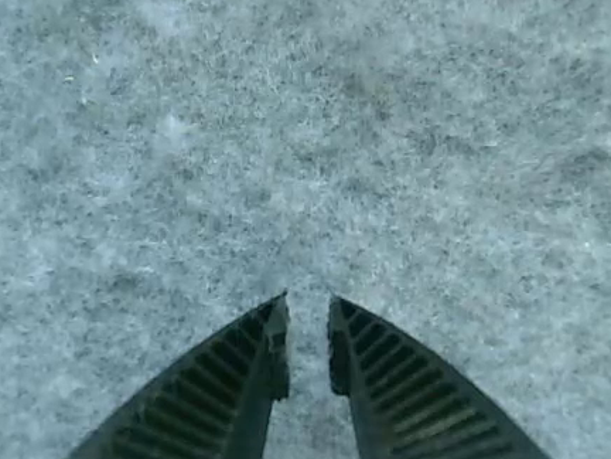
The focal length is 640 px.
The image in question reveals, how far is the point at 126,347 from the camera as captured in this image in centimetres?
13.8

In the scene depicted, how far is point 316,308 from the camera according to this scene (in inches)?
5.29

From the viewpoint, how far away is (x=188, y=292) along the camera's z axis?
138mm

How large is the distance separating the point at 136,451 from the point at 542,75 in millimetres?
104

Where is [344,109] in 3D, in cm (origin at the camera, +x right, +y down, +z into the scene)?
(0.8, -2.6, 13.6)

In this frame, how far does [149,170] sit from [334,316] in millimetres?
52

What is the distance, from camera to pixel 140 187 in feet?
0.461

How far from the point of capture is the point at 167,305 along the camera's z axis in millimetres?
138

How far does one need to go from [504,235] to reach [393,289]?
25 millimetres

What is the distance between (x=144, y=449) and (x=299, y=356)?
5.1 centimetres

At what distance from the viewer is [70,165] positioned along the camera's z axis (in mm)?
143

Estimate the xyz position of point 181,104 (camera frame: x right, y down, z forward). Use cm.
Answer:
(-2.7, -2.7, 14.0)

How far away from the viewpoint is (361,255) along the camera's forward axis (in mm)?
134

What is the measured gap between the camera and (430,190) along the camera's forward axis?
13.3 cm

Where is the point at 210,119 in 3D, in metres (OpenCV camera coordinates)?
(-0.021, -0.024, 0.139)

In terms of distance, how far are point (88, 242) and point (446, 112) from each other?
0.082 meters

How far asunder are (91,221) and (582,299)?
0.344ft

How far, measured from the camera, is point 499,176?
131 mm
